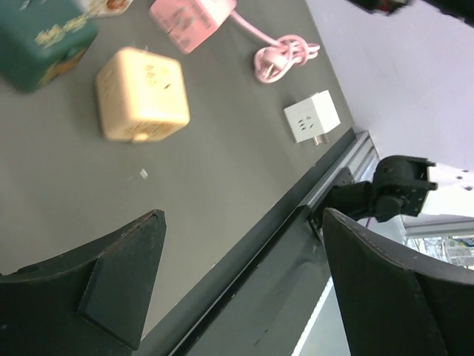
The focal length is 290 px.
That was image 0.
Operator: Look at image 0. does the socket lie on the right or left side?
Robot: right
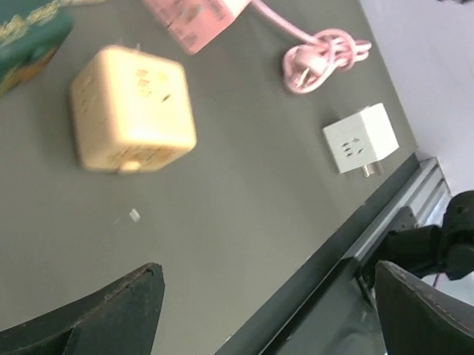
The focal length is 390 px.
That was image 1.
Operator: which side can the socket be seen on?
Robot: right
